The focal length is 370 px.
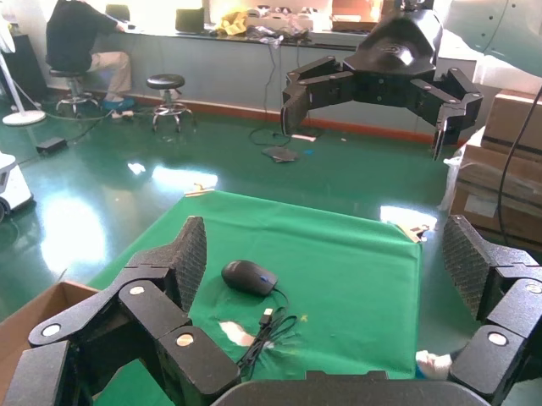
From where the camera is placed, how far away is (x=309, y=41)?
334.9 cm

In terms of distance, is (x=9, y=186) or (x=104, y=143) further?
(x=104, y=143)

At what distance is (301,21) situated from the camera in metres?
3.362

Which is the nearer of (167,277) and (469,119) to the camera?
(167,277)

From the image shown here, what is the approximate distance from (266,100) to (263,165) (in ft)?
3.426

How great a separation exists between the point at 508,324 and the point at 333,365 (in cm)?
52.7

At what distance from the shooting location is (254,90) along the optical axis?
3685 mm

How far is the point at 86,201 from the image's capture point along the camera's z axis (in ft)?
8.341

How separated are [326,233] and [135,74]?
12.687 ft

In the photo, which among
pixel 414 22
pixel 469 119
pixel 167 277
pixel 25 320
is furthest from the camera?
pixel 25 320

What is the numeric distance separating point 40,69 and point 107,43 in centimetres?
93.9

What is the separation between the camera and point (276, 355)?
577mm

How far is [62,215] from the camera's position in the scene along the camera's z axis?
240.7cm

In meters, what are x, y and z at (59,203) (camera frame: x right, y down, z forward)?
(-1.380, 0.004, 2.534)

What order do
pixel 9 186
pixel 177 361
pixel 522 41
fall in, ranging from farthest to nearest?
pixel 9 186 > pixel 522 41 > pixel 177 361

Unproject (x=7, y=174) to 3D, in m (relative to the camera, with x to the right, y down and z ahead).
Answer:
(-1.578, -0.170, 2.343)

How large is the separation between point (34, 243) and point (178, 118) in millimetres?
1896

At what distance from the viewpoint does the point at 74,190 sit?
267.2 centimetres

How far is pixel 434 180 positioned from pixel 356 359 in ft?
7.860

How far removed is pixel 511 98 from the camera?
63.86 inches

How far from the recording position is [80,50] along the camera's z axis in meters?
3.745

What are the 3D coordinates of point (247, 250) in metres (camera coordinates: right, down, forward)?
(-0.047, 0.102, 0.790)

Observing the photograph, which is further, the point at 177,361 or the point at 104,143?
the point at 104,143
